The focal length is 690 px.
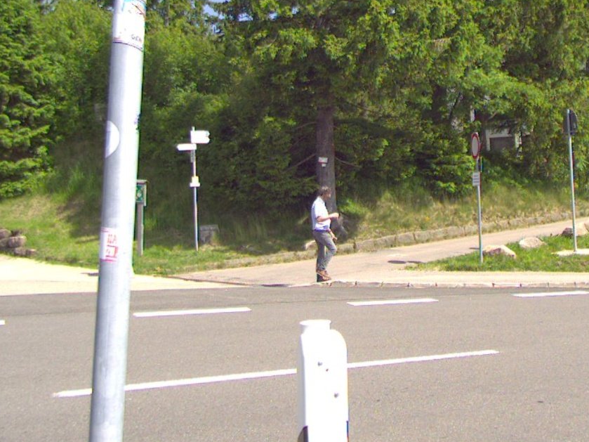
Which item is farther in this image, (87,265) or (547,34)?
(547,34)

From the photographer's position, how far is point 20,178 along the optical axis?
79.3ft

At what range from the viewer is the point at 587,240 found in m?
16.5

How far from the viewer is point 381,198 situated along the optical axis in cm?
2079

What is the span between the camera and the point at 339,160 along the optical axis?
22403 mm

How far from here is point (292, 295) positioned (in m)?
10.0

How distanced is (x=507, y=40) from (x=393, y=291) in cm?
1480

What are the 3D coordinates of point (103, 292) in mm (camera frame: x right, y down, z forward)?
(-2843, 1023, 10587)

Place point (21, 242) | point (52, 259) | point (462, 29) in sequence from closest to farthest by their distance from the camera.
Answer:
point (462, 29) < point (52, 259) < point (21, 242)

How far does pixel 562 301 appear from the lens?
31.4 feet

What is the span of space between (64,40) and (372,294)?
21235 mm

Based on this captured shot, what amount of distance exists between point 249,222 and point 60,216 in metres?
6.60

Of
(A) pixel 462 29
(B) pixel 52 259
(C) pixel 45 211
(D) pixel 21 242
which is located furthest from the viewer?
(C) pixel 45 211

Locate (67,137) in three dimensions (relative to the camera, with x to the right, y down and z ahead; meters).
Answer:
(-8.20, -2.94, 25.42)

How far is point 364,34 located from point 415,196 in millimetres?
6344

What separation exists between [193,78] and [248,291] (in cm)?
1933

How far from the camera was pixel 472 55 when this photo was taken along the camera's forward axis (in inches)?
854

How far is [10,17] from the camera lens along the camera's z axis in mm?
24838

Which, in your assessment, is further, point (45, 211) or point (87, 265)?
point (45, 211)

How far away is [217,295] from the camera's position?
10.3 metres

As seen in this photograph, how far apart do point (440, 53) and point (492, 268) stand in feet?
19.0

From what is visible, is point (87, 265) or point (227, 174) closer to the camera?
point (87, 265)

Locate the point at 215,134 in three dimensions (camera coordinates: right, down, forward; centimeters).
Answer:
(-268, -287, 2379)
